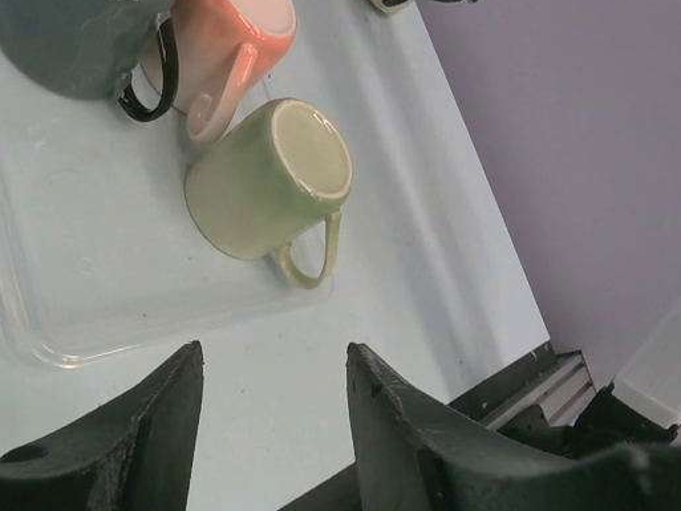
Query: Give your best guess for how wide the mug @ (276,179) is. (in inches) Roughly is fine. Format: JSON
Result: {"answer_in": 4}
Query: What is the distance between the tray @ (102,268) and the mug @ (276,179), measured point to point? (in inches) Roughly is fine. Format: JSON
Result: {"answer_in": 5}
